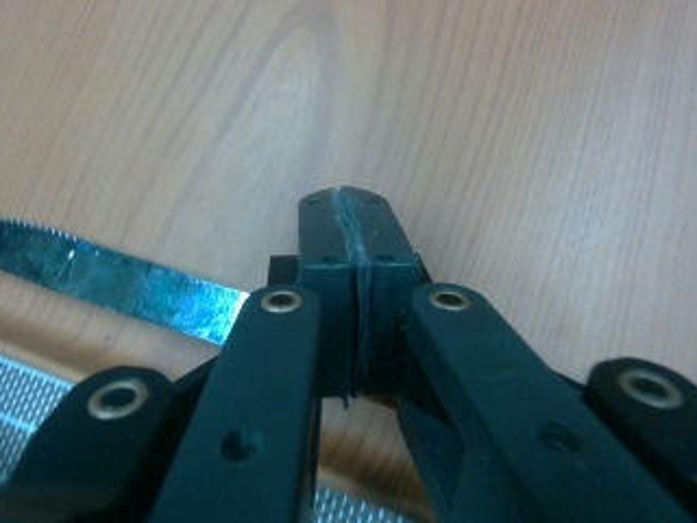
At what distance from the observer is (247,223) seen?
0.117 meters

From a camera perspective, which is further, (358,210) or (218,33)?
(218,33)

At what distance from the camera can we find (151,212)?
0.122 m

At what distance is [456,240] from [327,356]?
42 millimetres

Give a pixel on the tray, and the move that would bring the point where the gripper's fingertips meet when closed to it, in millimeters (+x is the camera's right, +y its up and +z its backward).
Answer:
(560, 131), offset (53, 26, -6)

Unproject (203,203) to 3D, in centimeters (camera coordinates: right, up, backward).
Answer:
(-3.8, 1.5, -12.0)

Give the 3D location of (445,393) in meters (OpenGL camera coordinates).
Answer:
(0.013, -0.018, -0.066)

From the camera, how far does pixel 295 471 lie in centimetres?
4.8

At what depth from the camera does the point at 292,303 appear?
7.8 centimetres

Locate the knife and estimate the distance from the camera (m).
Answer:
(88, 273), 0.118 m

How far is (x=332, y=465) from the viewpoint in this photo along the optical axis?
95mm

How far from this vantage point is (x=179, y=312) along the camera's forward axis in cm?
11.2

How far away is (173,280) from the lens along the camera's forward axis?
0.115 metres

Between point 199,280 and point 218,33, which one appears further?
point 218,33

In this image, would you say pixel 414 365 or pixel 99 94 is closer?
pixel 414 365

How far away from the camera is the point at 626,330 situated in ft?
0.325

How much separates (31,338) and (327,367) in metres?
0.077

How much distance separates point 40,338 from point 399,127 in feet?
0.339

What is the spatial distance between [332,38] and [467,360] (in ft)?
0.333
